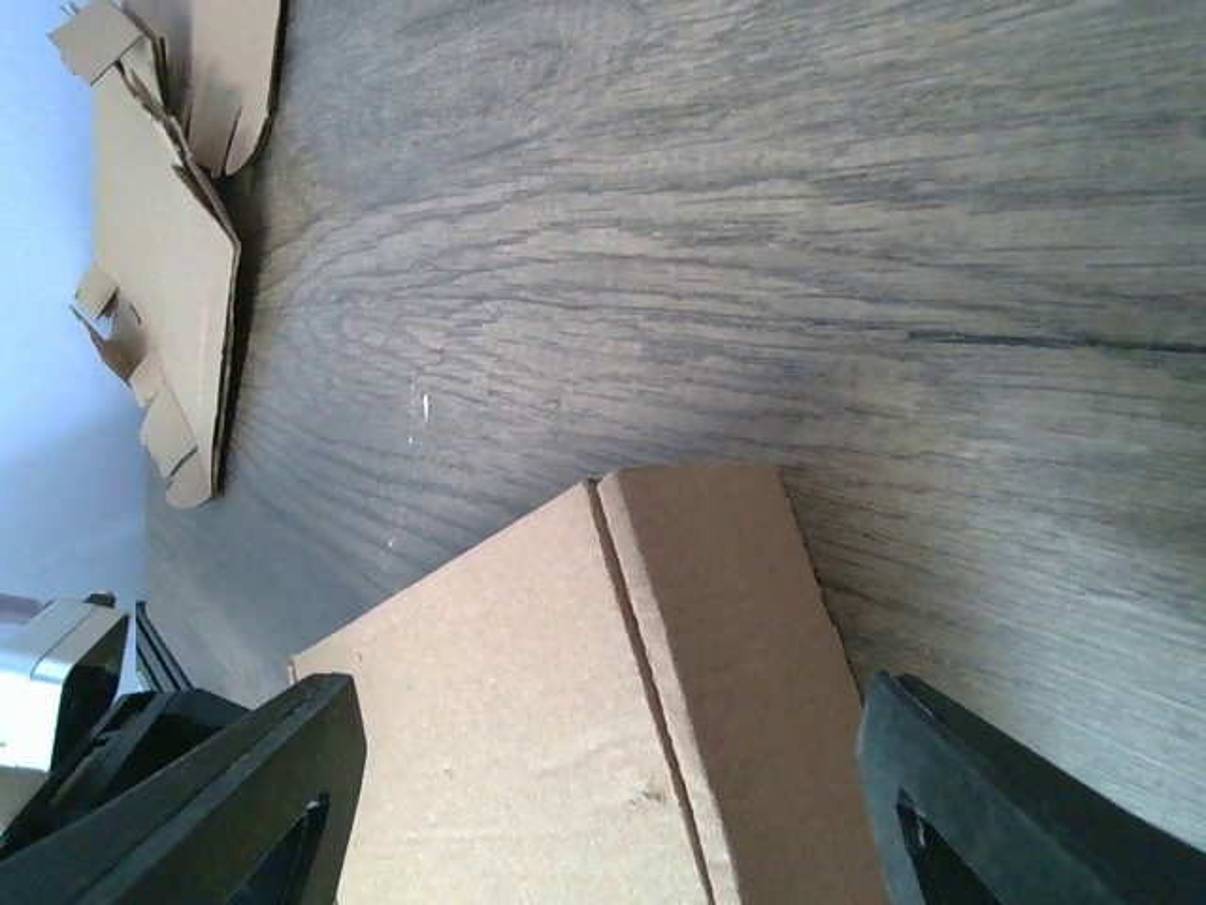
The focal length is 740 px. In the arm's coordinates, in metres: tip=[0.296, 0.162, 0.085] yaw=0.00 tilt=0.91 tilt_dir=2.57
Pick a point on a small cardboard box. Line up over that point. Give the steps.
Small cardboard box: at (609, 706)
Going straight down, the gripper lands at: (890, 627)
Error right in the picture: about -0.026 m
Error up in the picture: about -0.011 m
Picture right, in the arm's axes = (cos(yaw), sin(yaw)) = (cos(0.00), sin(0.00)) = (1.000, 0.000)
Picture up, in the arm's axes = (-sin(yaw), cos(yaw)) = (0.000, 1.000)
Move = error right * picture right + error up * picture up = -0.026 * (1.000, 0.000) + (-0.011) * (0.000, 1.000) = (-0.026, -0.011) m
New position = tip + move = (0.296, 0.162) + (-0.026, -0.011) = (0.270, 0.151) m
Length of the move = sqrt((-0.026)^2 + (-0.011)^2) = 0.028 m
Already lined up (within 0.02 m)? 0.028 >= 0.02, so no
